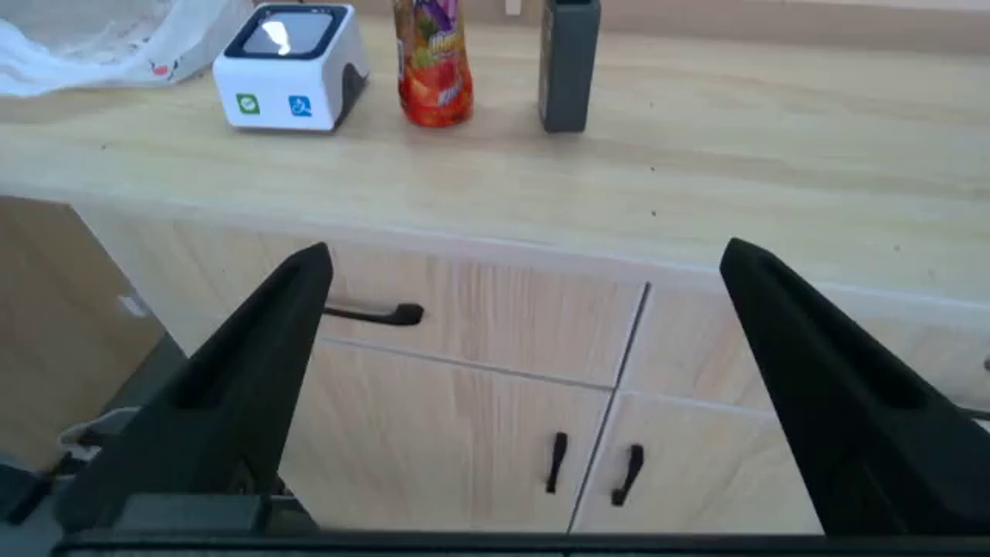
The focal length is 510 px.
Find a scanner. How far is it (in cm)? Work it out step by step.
Pixel: (293, 68)
Opposite edges: (212, 68), (368, 68)
Apparent span = 368 − 212 = 156 px
True span ≈ 13.1 cm
Depth = focal length × true span ÷ apparent span = 510 × 13.1 ÷ 156 = 42.8 cm
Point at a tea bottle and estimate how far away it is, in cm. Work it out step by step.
Pixel: (433, 64)
Opposite edges: (398, 64), (467, 60)
Apparent span = √((467 − 398)² + (64 − 60)²) = 69 px
True span ≈ 5.5 cm
Depth = focal length × true span ÷ apparent span = 510 × 5.5 ÷ 69 = 40.7 cm
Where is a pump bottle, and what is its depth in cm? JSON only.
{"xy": [568, 65], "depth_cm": 37.9}
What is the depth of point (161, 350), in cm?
144.2
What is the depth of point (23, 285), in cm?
111.7
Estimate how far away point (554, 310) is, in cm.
36.9
